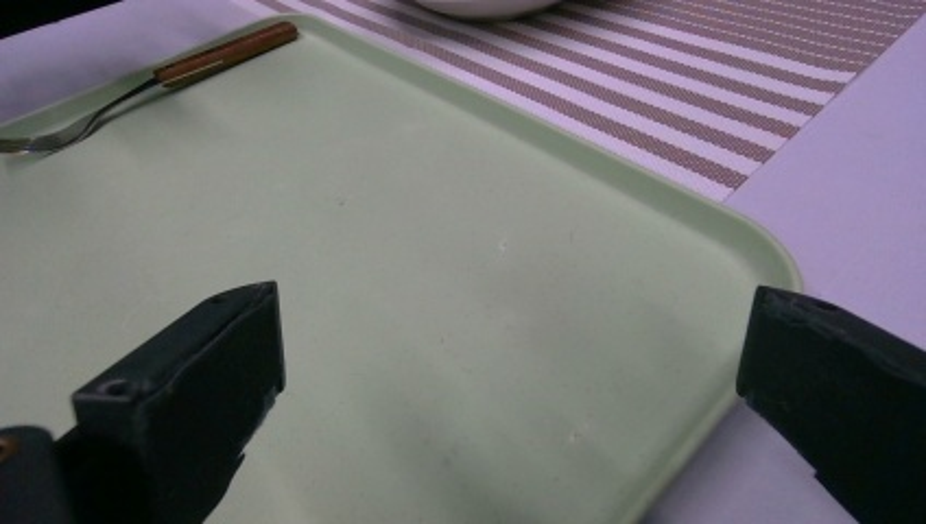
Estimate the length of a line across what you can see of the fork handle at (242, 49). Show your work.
Physical size ≈ 9.7 cm
Edge pixels: (158, 82), (295, 30)
Size in pixels = √((295 − 158)² + (82 − 30)²) = 147 px
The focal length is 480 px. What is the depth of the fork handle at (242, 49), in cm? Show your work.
Distance = focal length × physical size / size in pixels = 480 × 9.7 / 147 = 31.7 cm
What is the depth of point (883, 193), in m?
0.184
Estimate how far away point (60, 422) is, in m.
0.161
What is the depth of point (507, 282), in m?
0.174
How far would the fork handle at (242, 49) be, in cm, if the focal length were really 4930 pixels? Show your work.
Distance = focal length × physical size / size in pixels = 4930 × 9.7 / 147 = 325.3 cm
